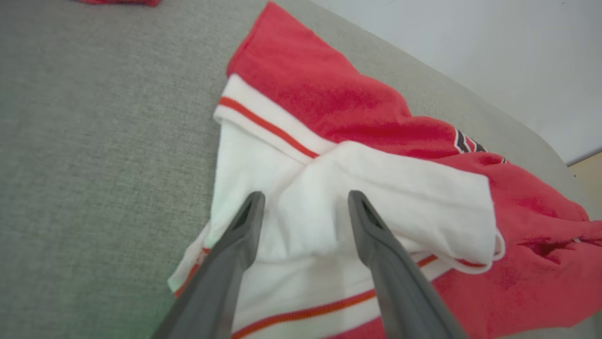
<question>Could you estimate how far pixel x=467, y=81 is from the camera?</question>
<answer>Around 28.0 inches.</answer>
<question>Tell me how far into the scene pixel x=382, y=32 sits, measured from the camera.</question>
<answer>Pixel x=382, y=32 sits about 23.0 inches away.</answer>
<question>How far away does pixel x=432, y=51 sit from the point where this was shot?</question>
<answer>Depth: 24.8 inches.</answer>
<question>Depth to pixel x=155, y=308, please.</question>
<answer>It's about 3.0 inches away.</answer>
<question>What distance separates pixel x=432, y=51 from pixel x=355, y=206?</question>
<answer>Around 28.3 inches, point to point.</answer>
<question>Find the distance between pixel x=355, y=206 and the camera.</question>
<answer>Roughly 3.6 inches from the viewpoint.</answer>
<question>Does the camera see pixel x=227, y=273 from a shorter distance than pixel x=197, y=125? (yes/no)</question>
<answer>Yes</answer>
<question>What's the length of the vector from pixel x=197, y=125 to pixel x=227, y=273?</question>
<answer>approx 2.9 inches</answer>
